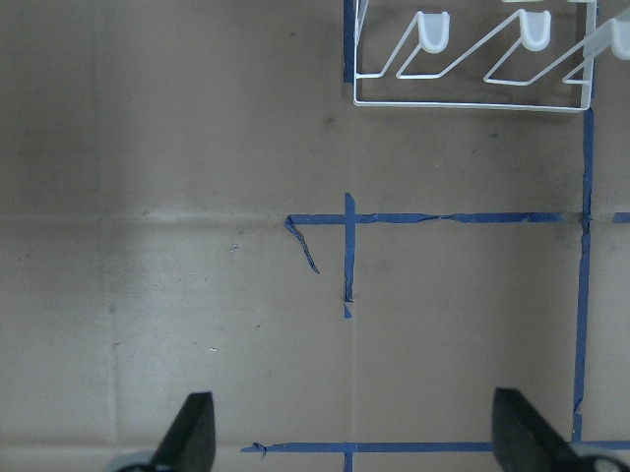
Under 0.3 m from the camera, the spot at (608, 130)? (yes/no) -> no
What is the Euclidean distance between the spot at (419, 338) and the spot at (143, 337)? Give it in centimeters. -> about 28.4 cm
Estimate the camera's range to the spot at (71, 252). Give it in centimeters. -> about 46.3 cm
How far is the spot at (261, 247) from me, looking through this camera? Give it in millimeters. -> about 462 mm
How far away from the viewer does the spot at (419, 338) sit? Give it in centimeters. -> about 46.9 cm
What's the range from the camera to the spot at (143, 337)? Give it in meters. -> about 0.470 m
